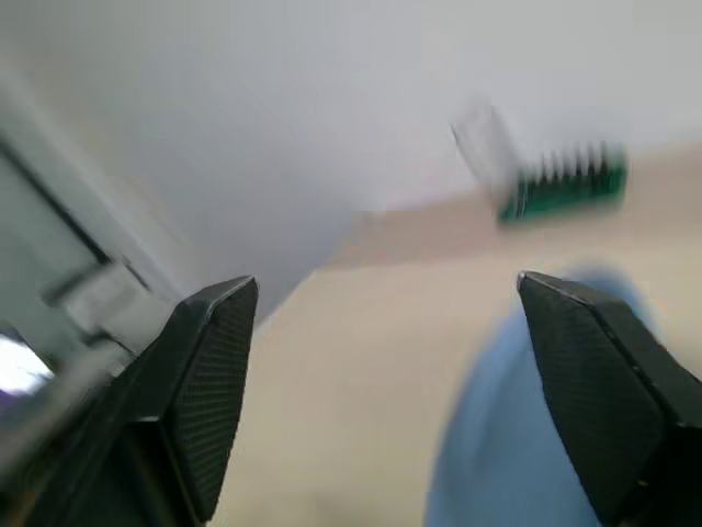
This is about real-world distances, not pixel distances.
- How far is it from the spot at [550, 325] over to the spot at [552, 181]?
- 53.2cm
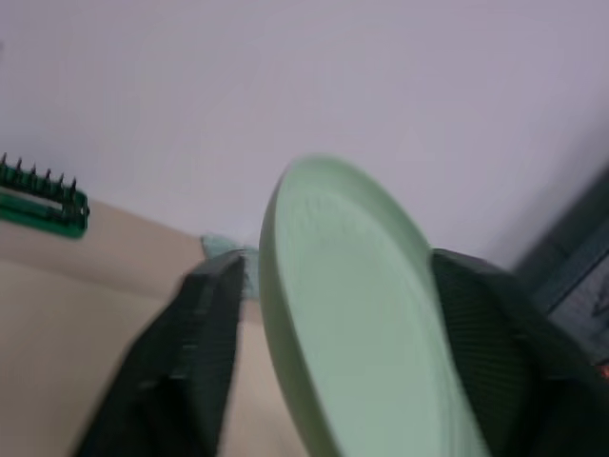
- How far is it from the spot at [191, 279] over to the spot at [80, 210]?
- 47.5cm
